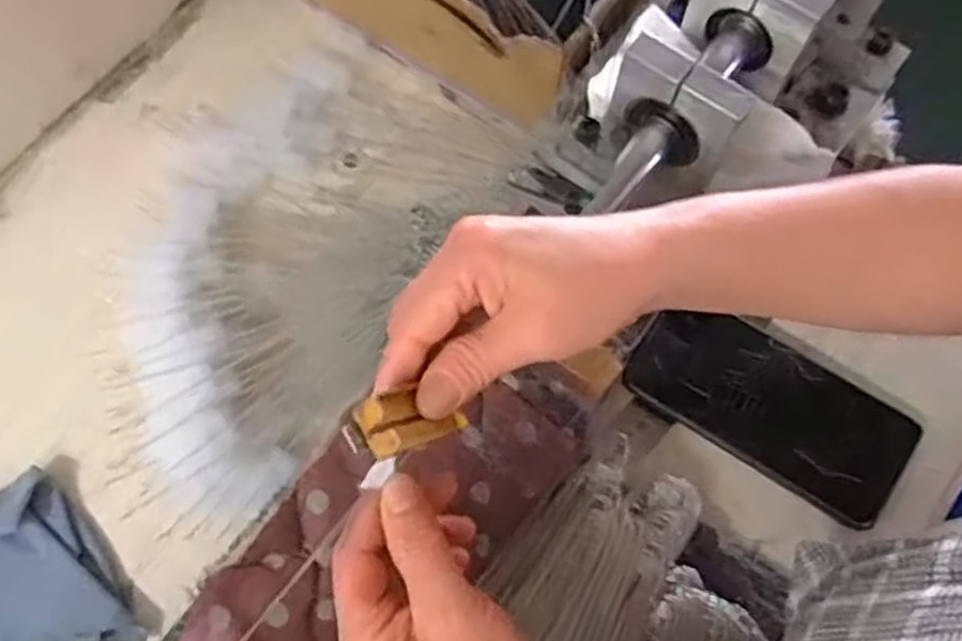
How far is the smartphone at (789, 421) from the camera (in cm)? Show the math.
Edge pixels: (644, 332), (898, 483)
Real size across the view ~ 17.4 cm
Size in pixels = sqrt((898 - 644)**2 + (483 - 332)**2) = 295 px
Focal length ~ 800 px
Distance = focal length * real size / size in pixels = 800 * 17.4 / 295 = 47.2 cm
